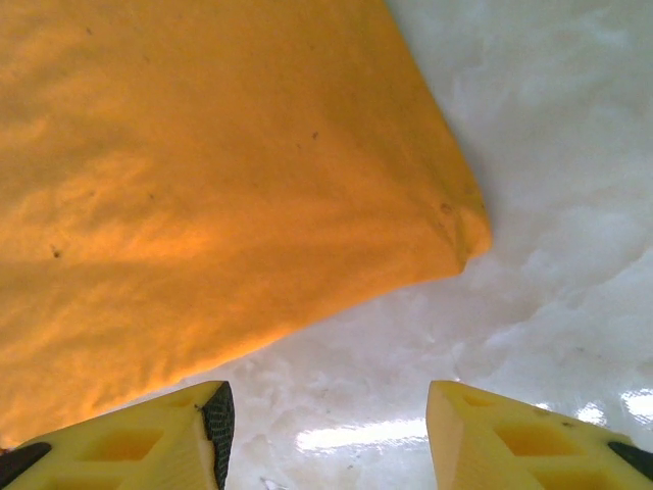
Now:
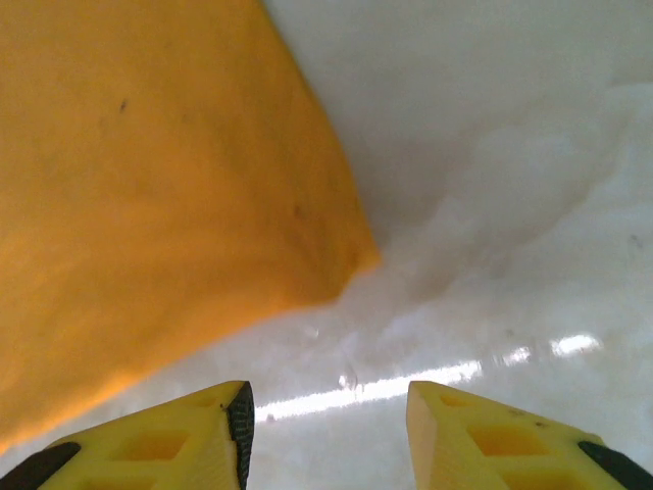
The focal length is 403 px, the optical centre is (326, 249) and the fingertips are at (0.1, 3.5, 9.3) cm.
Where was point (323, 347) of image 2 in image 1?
[437, 351]
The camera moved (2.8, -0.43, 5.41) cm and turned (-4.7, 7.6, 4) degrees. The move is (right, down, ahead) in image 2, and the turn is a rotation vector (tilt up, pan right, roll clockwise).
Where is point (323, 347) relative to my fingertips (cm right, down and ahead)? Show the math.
In image 1: (437, 351)
Lens distortion: small
With the camera's turn undone = (437, 351) rotated by (4.7, -7.6, -4) degrees = (385, 308)
Parallax in x = 385 - 323 = 62 px
Pixels from centre = 385 - 326 = 59 px
Depth = (focal length * move right - pixels from centre * move ahead) / parallax = (403 * 2.8 - 59 * 5.41) / 62 = (1128.4 - 319.19) / 62 = 809.21 / 62 = 13.1 cm
Right of the camera = (x - centre x) * depth / focal length = (323 - 326) * 13.1 / 403 = -0.1 cm
Down from the camera = (y - centre y) * depth / focal length = (347 - 249) * 13.1 / 403 = 3.2 cm
From the fingertips = (right, down, depth) - fingertips = (-0.1, 3.2, 13.1) - (0.1, 3.5, 9.3) = (-0.2, -0.3, 3.8) cm
Would closing now pinch that exact spot? no
